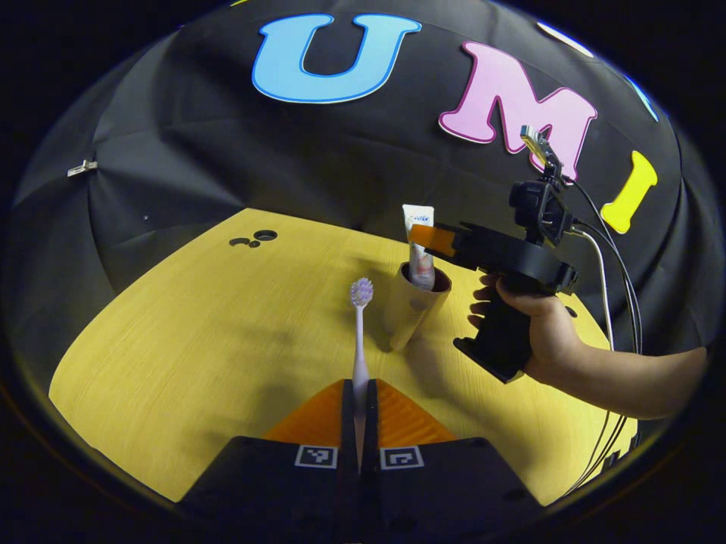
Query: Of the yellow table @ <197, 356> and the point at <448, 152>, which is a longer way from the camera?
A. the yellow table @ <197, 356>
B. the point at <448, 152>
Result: B. the point at <448, 152>
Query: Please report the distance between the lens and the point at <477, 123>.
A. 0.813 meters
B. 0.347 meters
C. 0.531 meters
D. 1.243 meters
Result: B. 0.347 meters
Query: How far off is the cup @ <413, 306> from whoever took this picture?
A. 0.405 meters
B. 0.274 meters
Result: B. 0.274 meters
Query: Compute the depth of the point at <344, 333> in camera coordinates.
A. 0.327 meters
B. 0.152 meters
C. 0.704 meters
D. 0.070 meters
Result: A. 0.327 meters
